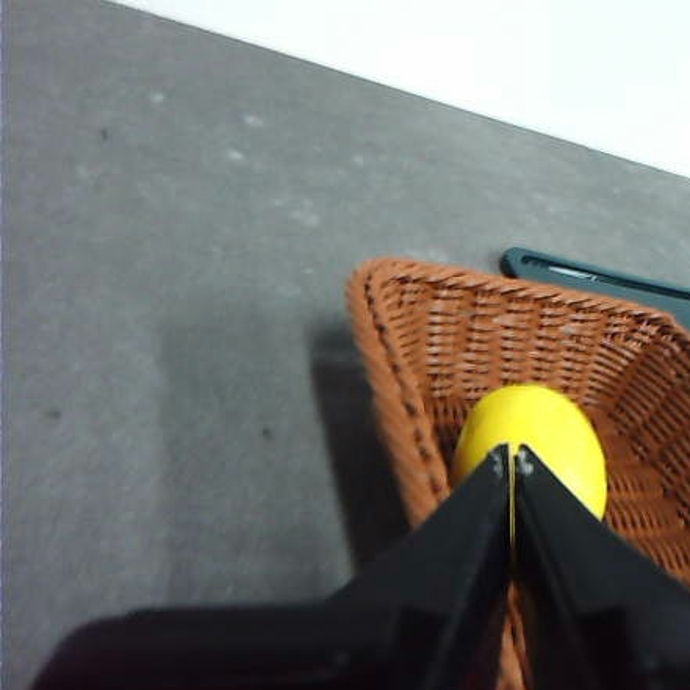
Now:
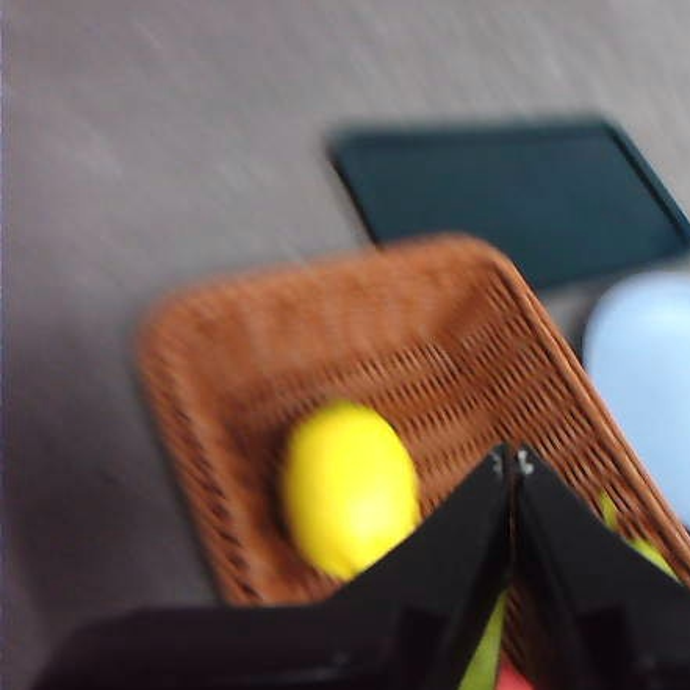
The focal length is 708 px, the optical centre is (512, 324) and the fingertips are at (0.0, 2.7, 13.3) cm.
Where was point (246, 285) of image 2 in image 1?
[450, 264]
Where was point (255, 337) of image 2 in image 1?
[446, 322]
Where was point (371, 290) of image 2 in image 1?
[553, 319]
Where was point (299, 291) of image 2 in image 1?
[492, 289]
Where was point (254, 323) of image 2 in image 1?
[447, 306]
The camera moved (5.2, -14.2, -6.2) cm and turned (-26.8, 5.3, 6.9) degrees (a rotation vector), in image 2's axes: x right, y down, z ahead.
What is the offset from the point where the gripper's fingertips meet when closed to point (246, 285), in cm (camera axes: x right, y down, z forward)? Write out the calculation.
Same point in image 1: (450, 264)
Lens distortion: small
With the camera's turn undone = (450, 264) rotated by (26.8, -5.3, -6.9) degrees = (335, -101)
Parallax in y = -101 - 285 = -386 px
Pixels from centre = -101 - 324 = -425 px
Depth = (focal length * move down - pixels from centre * move ahead) / parallax = (708 * (-14.2) - (-425) * (-6.2)) / (-386) = (-10053.6 - 2635) / (-386) = -12688.6 / (-386) = 32.9 cm
Right of the camera = (x - centre x) * depth / focal length = (246 - 512) * 32.9 / 708 = -12.4 cm
Down from the camera = (y - centre y) * depth / focal length = (285 - 324) * 32.9 / 708 = -1.8 cm
Offset = (right, down, depth) - fingertips = (-12.4, -1.8, 32.9) - (0.0, 2.7, 13.3) = (-12.4, -4.5, 19.6) cm
If I closed now, would that point be between the fingertips? no
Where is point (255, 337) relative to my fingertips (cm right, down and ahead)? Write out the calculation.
Same point in image 1: (446, 322)
Lens distortion: small
With the camera's turn undone = (446, 322) rotated by (26.8, -5.3, -6.9) degrees = (344, -24)
Parallax in y = -24 - 337 = -361 px
Pixels from centre = -24 - 324 = -348 px
Depth = (focal length * move down - pixels from centre * move ahead) / parallax = (708 * (-14.2) - (-348) * (-6.2)) / (-361) = (-10053.6 - 2157.6) / (-361) = -12211.2 / (-361) = 33.8 cm
Right of the camera = (x - centre x) * depth / focal length = (255 - 512) * 33.8 / 708 = -12.3 cm
Down from the camera = (y - centre y) * depth / focal length = (337 - 324) * 33.8 / 708 = 0.6 cm
Offset = (right, down, depth) - fingertips = (-12.3, 0.6, 33.8) - (0.0, 2.7, 13.3) = (-12.3, -2.1, 20.5) cm
If I closed now, would that point be between the fingertips? no
